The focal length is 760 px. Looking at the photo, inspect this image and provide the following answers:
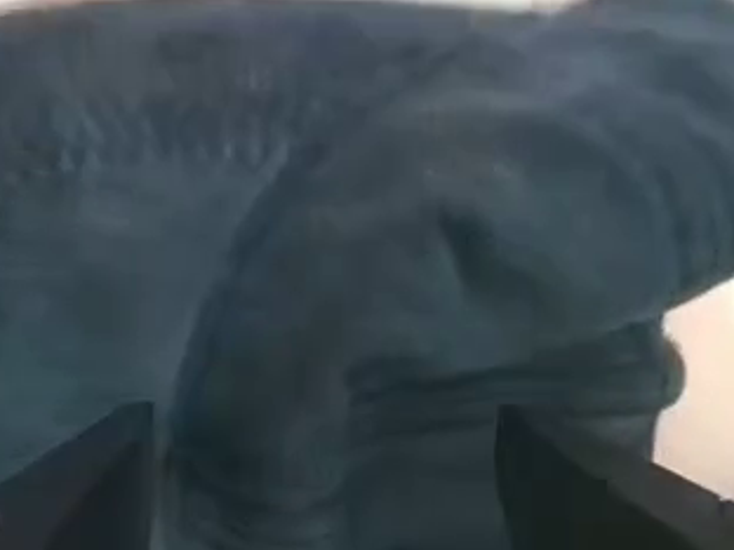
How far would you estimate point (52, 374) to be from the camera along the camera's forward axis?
0.130 metres

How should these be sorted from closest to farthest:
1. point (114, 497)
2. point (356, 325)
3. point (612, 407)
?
point (114, 497), point (356, 325), point (612, 407)

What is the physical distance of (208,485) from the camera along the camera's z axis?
13.0 centimetres

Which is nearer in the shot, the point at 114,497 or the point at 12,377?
the point at 114,497

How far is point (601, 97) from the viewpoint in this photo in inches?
4.87

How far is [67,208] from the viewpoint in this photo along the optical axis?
12.8cm

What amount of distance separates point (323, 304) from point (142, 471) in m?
0.040

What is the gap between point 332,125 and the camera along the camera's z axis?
13.3 cm

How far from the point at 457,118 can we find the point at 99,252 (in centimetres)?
6.4

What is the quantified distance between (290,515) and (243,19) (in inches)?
3.42

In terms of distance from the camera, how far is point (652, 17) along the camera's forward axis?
13.7cm

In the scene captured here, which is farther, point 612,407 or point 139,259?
point 612,407

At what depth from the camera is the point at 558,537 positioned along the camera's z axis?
0.091m

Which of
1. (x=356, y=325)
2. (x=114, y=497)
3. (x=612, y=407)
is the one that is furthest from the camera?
(x=612, y=407)

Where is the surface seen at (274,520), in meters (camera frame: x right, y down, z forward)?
(-0.016, 0.042, 0.127)

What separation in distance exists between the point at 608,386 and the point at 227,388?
7.5cm

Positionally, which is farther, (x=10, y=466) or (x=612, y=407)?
(x=612, y=407)

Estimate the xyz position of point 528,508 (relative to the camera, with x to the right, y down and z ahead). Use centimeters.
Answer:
(2.0, 3.0, 9.9)

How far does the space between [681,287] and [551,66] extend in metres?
0.041

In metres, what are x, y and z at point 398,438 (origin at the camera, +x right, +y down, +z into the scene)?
(0.005, 0.030, 0.143)

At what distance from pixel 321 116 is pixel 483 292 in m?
0.044

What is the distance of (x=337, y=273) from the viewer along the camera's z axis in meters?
0.117

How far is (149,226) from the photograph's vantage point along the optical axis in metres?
0.131
